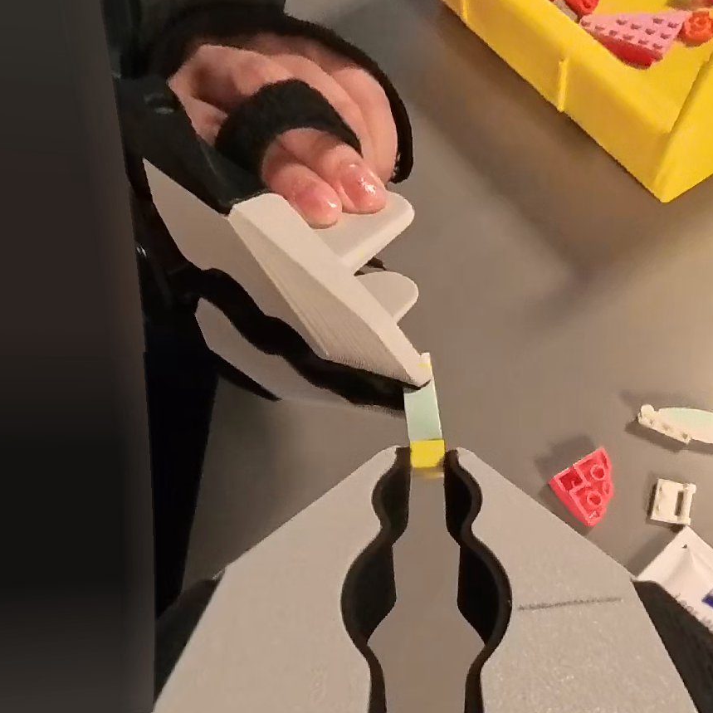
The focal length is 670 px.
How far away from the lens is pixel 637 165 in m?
0.30

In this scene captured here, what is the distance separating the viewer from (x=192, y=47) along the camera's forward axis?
258 millimetres

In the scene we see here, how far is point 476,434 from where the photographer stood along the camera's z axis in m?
0.28

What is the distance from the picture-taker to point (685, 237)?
30.7 centimetres
